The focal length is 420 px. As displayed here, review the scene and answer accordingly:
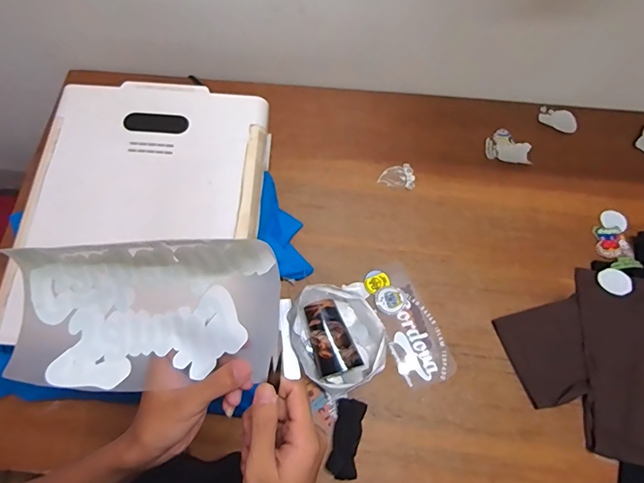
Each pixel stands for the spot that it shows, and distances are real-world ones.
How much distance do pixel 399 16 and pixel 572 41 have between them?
0.373 m

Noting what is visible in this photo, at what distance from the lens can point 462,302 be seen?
0.877 metres

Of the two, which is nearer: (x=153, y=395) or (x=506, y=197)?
(x=153, y=395)

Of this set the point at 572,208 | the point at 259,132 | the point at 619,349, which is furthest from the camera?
the point at 572,208

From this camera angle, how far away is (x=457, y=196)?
38.16 inches

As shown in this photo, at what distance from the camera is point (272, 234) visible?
0.864 metres

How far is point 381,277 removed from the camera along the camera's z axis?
2.896 ft

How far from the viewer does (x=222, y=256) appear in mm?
312

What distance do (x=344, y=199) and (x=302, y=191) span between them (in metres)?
0.095

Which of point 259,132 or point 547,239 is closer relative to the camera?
point 259,132

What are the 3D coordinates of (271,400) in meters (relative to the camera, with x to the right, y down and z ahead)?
(-0.039, 0.121, 0.315)

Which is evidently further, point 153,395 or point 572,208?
point 572,208

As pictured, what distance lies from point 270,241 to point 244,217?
0.138 m

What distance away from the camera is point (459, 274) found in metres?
0.904

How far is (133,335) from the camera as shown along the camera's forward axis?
0.349 meters

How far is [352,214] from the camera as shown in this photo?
3.058 ft

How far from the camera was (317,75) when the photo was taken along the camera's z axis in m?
1.044

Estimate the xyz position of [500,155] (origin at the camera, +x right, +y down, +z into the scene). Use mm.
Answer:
(412, -202, 1026)

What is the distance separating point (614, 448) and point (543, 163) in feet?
1.949

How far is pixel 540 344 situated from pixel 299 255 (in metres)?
0.502

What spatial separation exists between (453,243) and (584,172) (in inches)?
14.60

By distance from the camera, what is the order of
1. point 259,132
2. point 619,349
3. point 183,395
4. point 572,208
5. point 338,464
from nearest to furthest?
point 183,395 < point 338,464 < point 259,132 < point 619,349 < point 572,208

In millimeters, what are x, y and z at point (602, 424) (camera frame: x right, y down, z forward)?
(501, 330, 810)
